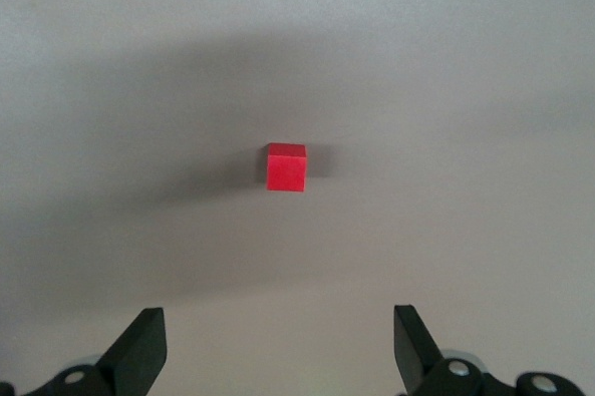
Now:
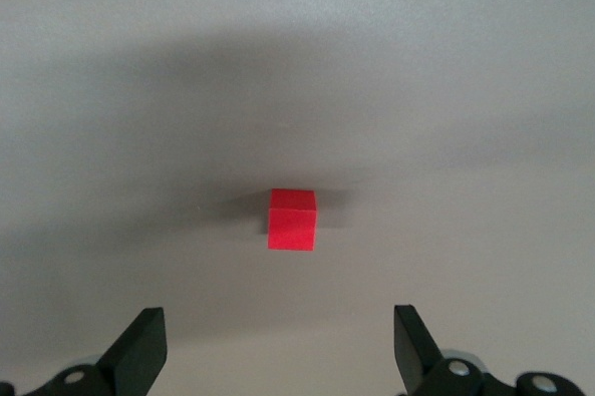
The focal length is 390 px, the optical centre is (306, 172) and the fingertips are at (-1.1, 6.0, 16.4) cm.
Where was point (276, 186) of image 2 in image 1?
[271, 141]
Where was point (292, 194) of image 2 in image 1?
[285, 146]
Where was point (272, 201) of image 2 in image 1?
[268, 151]
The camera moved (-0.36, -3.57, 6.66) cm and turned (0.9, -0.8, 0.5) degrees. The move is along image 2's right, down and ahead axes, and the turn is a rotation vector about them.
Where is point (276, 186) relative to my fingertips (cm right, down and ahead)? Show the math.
In image 1: (271, 141)
Lens distortion: small
Corrected for the turn = (271, 141) rotated by (-0.9, 0.8, -0.5) degrees = (276, 147)
Parallax in y = 147 - 186 = -39 px
Pixels from centre = 147 - 172 = -25 px
Depth = (focal length × move down - pixels from centre × move ahead) / parallax = (390 × (-3.57) - (-25) × 6.66) / (-39) = (-1392.3 - (-166.5)) / (-39) = -1225.8 / (-39) = 31.4 cm
Right of the camera = (x - centre x) × depth / focal length = (276 - 306) × 31.4 / 390 = -2.4 cm
Down from the camera = (y - centre y) × depth / focal length = (186 - 172) × 31.4 / 390 = 1.1 cm
From the fingertips = (right, down, depth) - fingertips = (-2.4, 1.1, 31.4) - (-1.1, 6.0, 16.4) = (-1.3, -4.9, 15.0) cm
Between the fingers? no
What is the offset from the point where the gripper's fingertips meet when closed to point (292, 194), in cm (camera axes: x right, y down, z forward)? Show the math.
In image 1: (285, 146)
Lens distortion: small
Corrected for the turn = (285, 146) rotated by (-0.9, 0.8, -0.5) degrees = (290, 152)
Parallax in y = 152 - 194 = -42 px
Pixels from centre = 152 - 172 = -20 px
Depth = (focal length × move down - pixels from centre × move ahead) / parallax = (390 × (-3.57) - (-20) × 6.66) / (-42) = (-1392.3 - (-133.2)) / (-42) = -1259.1 / (-42) = 30.0 cm
Right of the camera = (x - centre x) × depth / focal length = (292 - 306) × 30.0 / 390 = -1.1 cm
Down from the camera = (y - centre y) × depth / focal length = (194 - 172) × 30.0 / 390 = 1.7 cm
From the fingertips = (right, down, depth) - fingertips = (-1.1, 1.7, 30.0) - (-1.1, 6.0, 16.4) = (0.0, -4.3, 13.6) cm
Between the fingers? no
